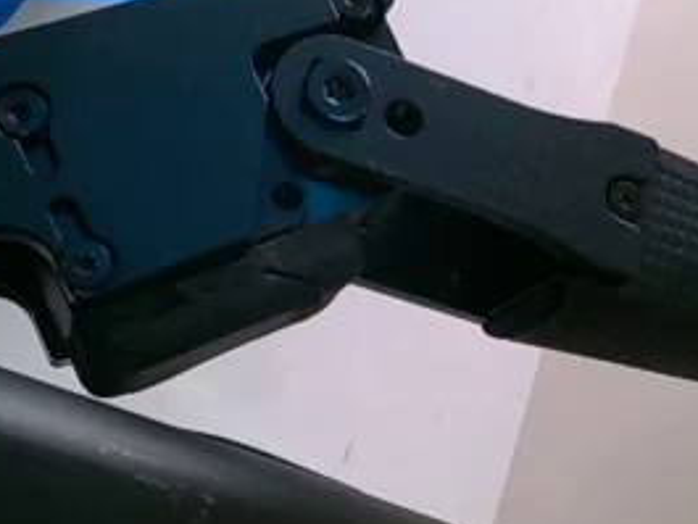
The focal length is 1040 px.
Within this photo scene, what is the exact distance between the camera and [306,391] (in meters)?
0.389

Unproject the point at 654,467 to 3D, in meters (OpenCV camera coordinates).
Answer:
(0.194, 0.130, 0.644)

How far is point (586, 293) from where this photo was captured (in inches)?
3.64

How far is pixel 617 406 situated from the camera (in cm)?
66.2

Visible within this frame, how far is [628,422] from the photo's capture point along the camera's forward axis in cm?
65.7

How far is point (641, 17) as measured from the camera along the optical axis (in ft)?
2.443

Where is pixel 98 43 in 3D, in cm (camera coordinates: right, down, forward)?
(-2.0, -1.7, 8.4)

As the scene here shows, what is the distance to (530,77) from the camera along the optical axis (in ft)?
1.668

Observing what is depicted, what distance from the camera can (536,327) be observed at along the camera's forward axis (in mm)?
96

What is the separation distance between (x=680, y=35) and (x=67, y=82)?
71.1cm

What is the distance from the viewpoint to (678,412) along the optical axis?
0.648 m

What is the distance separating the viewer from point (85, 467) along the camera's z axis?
0.065 meters

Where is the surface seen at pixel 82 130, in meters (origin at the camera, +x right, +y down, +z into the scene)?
(-0.021, -0.010, 0.082)
